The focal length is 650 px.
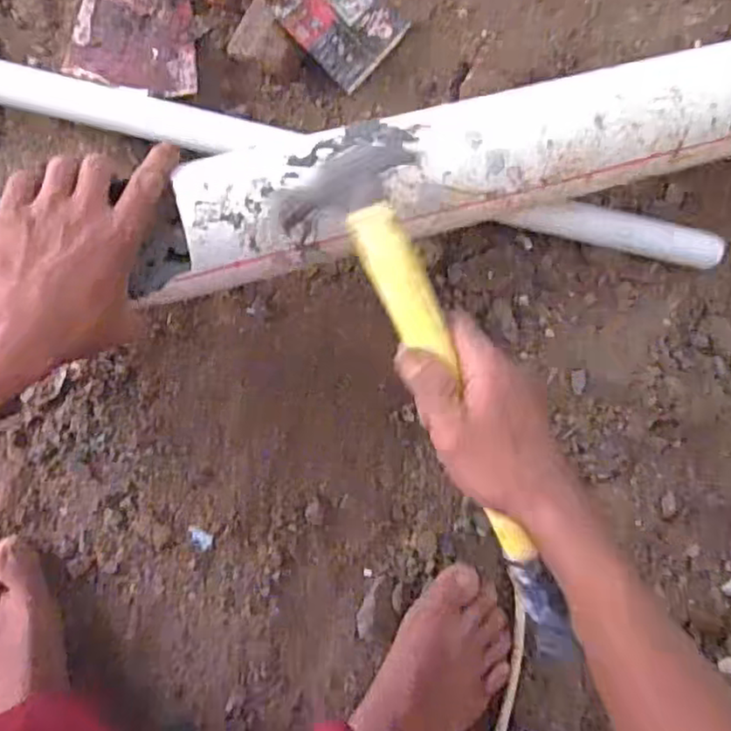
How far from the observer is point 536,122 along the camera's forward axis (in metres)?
0.433

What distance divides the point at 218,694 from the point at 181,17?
540 mm

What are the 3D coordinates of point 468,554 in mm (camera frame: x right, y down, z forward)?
(84, 152, 571)

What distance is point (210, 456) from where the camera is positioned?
1.763 feet

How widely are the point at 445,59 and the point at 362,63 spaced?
81 mm

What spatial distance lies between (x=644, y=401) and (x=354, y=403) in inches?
9.57

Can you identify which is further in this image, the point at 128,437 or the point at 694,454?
the point at 694,454

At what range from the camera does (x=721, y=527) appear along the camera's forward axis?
602 mm

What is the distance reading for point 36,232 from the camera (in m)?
0.342

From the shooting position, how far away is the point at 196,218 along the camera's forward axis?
38.7 centimetres

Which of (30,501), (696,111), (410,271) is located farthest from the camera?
(30,501)

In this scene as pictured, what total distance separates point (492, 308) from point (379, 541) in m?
0.217

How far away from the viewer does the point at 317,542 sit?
559mm

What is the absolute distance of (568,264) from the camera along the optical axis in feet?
1.884

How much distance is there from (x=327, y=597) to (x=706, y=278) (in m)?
0.427

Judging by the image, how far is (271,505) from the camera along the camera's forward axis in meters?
0.548

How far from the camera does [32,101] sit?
480 millimetres

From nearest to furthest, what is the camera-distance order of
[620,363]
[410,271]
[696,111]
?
[410,271] → [696,111] → [620,363]

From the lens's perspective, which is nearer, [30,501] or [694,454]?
[30,501]

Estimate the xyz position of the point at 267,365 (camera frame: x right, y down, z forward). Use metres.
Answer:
(-0.082, -0.002, 0.540)

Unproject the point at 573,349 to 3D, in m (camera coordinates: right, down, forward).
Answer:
(0.177, -0.017, 0.566)

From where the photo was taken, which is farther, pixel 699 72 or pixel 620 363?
pixel 620 363

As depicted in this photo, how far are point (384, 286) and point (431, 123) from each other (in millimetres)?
135
